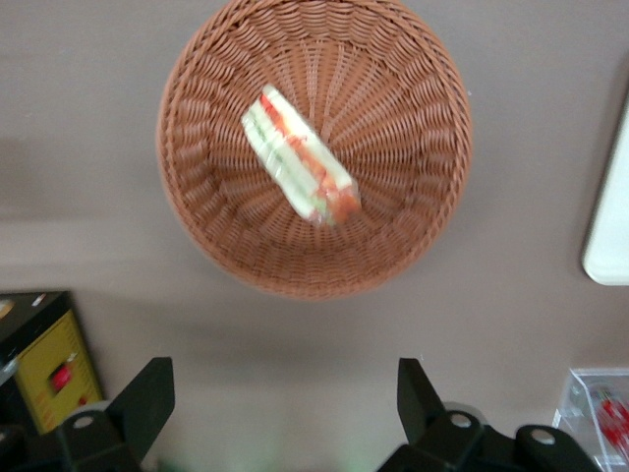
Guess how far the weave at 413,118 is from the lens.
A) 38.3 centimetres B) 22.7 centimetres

A

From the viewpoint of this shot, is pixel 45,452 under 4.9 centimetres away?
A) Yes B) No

B

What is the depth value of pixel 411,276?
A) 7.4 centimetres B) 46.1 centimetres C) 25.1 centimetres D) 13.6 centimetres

B

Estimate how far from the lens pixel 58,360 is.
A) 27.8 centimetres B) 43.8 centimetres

B

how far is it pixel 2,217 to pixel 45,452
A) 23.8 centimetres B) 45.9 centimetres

B

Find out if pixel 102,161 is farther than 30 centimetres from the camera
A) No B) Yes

B

